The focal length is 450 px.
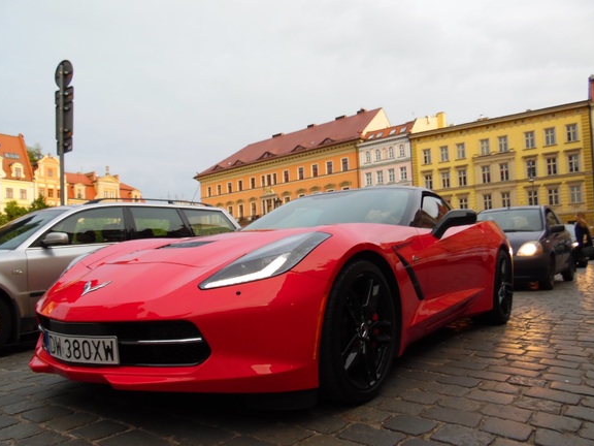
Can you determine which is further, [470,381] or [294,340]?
[470,381]

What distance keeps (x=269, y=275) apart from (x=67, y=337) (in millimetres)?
1026

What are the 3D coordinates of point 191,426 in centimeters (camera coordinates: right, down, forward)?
(-49, 95, 210)

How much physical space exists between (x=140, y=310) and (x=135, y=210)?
12.0 ft

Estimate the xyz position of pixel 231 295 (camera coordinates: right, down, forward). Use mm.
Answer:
(-292, 324, 2018)

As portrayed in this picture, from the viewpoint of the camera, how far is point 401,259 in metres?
2.79

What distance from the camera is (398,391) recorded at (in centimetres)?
256

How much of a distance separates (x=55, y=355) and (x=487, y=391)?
90.6 inches

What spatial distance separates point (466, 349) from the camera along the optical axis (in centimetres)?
350

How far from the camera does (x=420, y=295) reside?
115 inches

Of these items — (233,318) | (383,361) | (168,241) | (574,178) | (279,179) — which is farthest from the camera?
(279,179)

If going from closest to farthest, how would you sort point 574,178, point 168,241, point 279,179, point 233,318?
1. point 233,318
2. point 168,241
3. point 574,178
4. point 279,179

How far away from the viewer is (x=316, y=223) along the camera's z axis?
319 cm

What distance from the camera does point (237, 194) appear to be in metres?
68.6

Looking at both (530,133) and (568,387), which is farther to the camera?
(530,133)

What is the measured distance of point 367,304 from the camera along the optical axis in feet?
8.09

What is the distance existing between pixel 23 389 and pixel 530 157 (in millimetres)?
51498

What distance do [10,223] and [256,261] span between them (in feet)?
12.6

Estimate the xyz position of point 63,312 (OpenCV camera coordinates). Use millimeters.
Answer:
(-1142, 436, 2198)

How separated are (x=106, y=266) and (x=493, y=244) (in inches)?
134

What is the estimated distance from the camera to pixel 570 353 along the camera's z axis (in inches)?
130

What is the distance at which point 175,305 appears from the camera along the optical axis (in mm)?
1990
